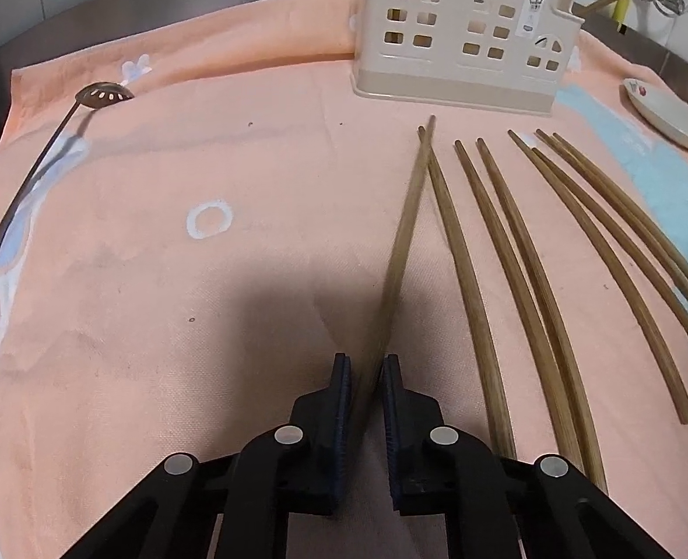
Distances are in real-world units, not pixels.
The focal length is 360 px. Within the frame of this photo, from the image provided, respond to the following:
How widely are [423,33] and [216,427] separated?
27.7 centimetres

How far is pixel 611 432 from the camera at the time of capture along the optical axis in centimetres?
10.8

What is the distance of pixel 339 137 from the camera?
21.9cm

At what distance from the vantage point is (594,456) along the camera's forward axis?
0.336ft

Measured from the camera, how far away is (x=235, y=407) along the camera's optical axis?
11.7 centimetres

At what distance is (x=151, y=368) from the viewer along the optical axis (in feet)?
0.40

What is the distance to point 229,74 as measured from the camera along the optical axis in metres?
0.29

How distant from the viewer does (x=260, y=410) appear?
4.59 inches

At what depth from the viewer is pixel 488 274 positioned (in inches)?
6.15

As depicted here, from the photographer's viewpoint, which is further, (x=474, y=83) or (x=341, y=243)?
(x=474, y=83)

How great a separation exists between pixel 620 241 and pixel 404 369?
0.17 m

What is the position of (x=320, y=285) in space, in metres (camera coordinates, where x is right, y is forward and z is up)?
(-0.010, 0.149, -0.003)

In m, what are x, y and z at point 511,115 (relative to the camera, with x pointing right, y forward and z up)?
(0.144, 0.266, 0.143)

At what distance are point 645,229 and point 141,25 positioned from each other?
47.2 centimetres

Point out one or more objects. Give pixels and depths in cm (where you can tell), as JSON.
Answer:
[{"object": "peach towel", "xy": [247, 306], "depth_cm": 14.2}, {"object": "slotted metal spoon", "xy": [104, 94], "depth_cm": 22.5}, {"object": "beige utensil holder", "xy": [457, 44], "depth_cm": 22.3}, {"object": "small flowered dish", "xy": [673, 120]}]

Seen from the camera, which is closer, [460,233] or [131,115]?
[460,233]

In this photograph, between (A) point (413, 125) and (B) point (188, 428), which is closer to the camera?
(B) point (188, 428)

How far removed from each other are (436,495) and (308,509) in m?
0.03
